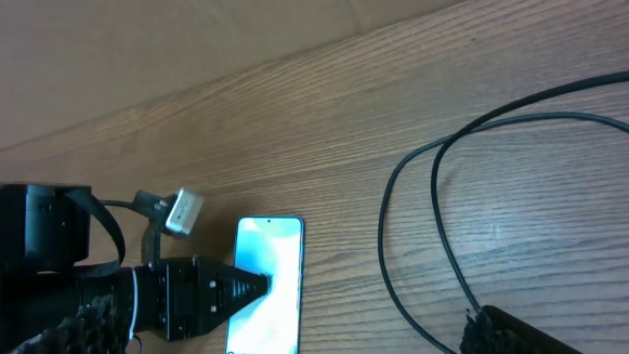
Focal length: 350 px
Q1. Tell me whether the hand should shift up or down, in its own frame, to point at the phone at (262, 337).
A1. Down

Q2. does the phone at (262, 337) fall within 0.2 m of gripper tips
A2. No

